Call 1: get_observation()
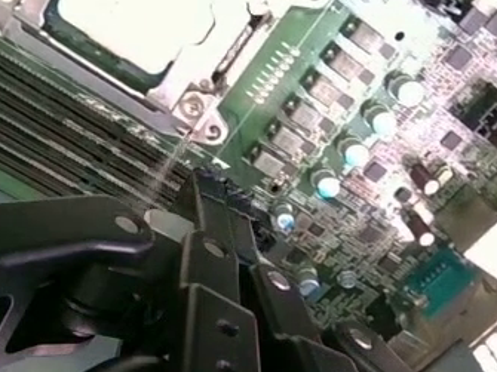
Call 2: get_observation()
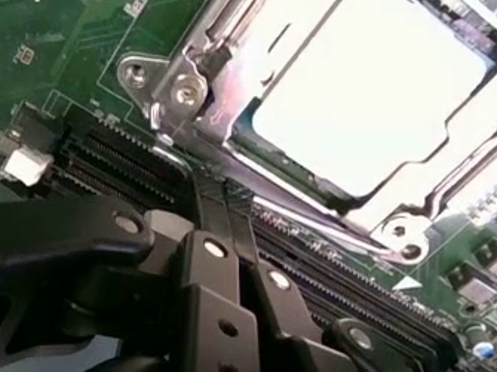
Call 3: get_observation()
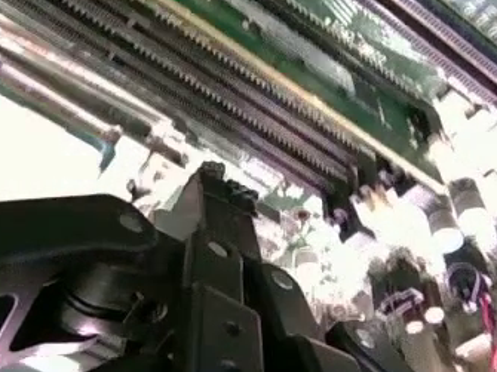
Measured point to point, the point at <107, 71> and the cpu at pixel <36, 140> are 0.028m apart.
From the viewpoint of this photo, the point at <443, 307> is 0.190m away.
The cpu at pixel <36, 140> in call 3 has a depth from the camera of 0.158m.
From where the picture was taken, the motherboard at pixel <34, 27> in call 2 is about 0.140m away.
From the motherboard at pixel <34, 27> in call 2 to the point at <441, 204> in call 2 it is 0.114m.
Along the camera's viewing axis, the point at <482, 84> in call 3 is 0.143m out.
